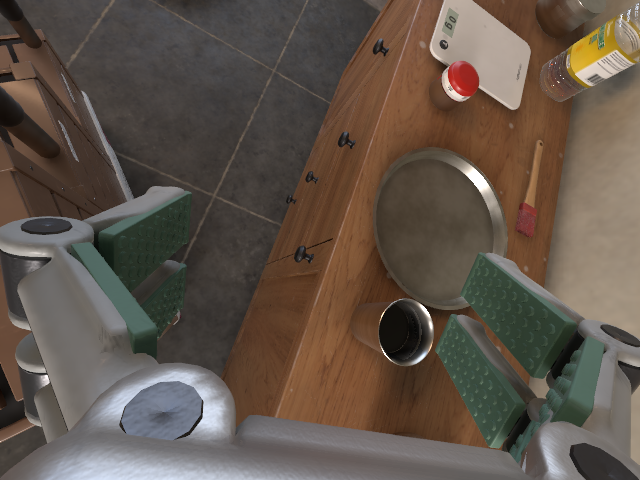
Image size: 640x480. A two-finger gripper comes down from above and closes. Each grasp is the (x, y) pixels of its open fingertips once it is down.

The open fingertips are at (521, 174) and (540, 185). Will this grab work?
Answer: Yes

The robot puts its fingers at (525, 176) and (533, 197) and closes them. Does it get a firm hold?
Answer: No

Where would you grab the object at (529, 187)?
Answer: [[518, 186], [538, 200]]

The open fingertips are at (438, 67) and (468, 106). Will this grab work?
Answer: Yes

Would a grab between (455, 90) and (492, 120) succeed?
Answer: No

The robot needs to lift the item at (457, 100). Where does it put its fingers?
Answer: [[438, 67], [467, 107]]

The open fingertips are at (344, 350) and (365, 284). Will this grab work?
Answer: No

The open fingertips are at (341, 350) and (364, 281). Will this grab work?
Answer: No

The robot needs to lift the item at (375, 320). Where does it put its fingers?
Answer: [[364, 355], [379, 294]]

